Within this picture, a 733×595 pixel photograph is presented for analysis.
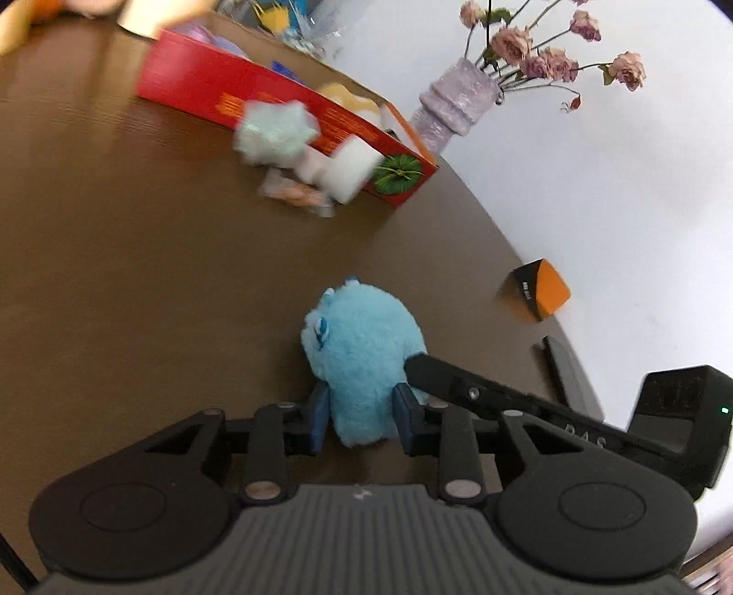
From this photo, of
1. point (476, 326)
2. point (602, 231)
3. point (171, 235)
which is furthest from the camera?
point (602, 231)

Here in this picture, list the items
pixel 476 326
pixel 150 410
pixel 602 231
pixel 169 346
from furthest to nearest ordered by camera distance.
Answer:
pixel 602 231 > pixel 476 326 > pixel 169 346 > pixel 150 410

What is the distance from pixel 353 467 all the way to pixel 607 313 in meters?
0.628

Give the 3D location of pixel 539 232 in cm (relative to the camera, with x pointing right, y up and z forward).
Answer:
(39.4, 16.4, 68.6)

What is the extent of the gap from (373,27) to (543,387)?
1.862 meters

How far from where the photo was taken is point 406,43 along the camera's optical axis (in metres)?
1.153

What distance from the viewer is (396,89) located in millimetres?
1163

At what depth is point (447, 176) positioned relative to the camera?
2.410ft

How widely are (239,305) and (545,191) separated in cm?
74.5

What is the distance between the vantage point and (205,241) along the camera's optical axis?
184mm

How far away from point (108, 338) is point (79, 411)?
0.118 ft

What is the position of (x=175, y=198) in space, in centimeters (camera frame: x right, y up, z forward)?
(-12.0, 6.8, 18.6)

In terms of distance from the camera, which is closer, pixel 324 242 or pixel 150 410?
pixel 150 410

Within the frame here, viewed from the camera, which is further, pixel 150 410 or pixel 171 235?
pixel 171 235

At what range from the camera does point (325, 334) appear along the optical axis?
0.515 feet

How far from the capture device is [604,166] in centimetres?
56.0

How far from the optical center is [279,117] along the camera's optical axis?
23.3 centimetres

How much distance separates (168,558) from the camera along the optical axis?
35mm

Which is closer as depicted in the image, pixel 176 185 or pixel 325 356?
pixel 325 356

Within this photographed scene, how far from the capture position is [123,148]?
0.176 metres

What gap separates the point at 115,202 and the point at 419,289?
9.98 inches

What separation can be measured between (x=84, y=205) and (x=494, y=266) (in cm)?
52.5

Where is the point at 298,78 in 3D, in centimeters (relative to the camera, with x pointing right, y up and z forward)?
(-9.9, 34.0, 42.5)
